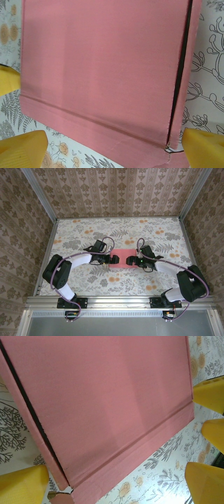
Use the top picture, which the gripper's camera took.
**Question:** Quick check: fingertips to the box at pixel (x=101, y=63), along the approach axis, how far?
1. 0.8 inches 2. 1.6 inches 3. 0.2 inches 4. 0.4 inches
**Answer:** 2

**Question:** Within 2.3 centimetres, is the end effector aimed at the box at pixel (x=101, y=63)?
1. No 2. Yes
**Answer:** 1

